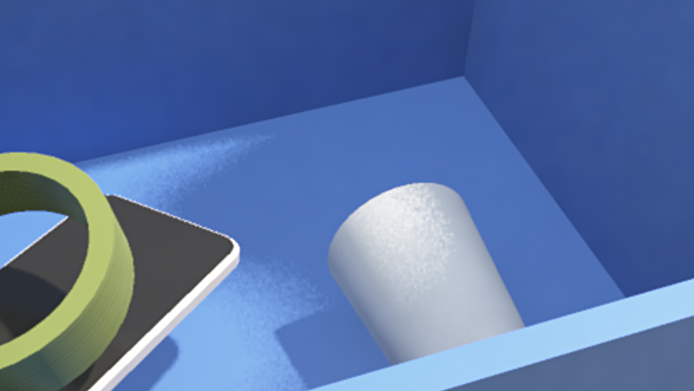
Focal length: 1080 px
Operator: Judging from the image, how far is the surface at (x=496, y=387) from the surface at (x=182, y=126)?
A. 32.8cm
B. 15.2cm
Robot: A
Operator: Next: the phone at (x=11, y=311) or the surface at (x=331, y=311), which is closer to the camera?
A. the surface at (x=331, y=311)
B. the phone at (x=11, y=311)
Robot: B
Operator: how far away is the surface at (x=182, y=126) from the camera in this shot
A. 11.9cm
B. 55.2cm
C. 25.6cm
D. 119.2cm
Robot: B
Operator: between the surface at (x=74, y=336) and the surface at (x=496, y=387) which is further from camera
A. the surface at (x=496, y=387)
B. the surface at (x=74, y=336)
Robot: B
Operator: Depth to the surface at (x=610, y=286), please.
A. 23.9cm
B. 49.8cm
Robot: B
Operator: Compute the depth of the surface at (x=657, y=58) in camera coordinates.
A. 165.9cm
B. 84.6cm
C. 43.1cm
Robot: C
Operator: I want to know how far the phone at (x=11, y=311) is from the surface at (x=657, y=58).
A. 26.7cm
B. 41.2cm
C. 63.6cm
D. 98.3cm
Robot: A
